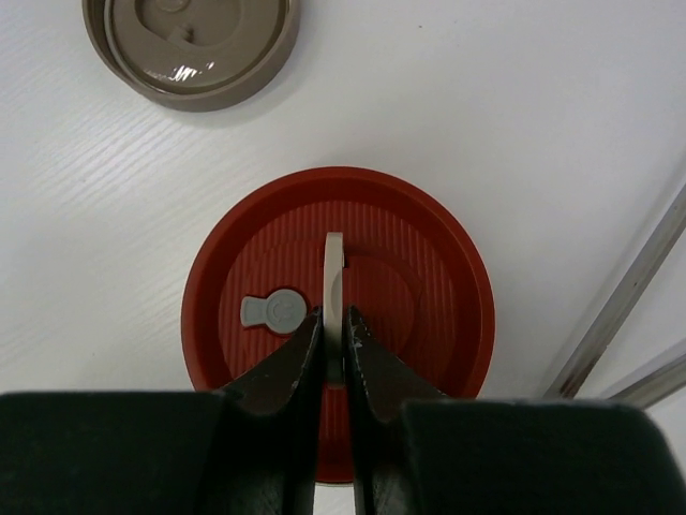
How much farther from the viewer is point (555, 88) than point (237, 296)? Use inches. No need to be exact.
2 inches
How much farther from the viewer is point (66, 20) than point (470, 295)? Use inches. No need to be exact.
3 inches
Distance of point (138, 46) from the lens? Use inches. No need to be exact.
9 inches
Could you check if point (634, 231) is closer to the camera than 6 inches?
no
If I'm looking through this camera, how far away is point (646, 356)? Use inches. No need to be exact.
9 inches
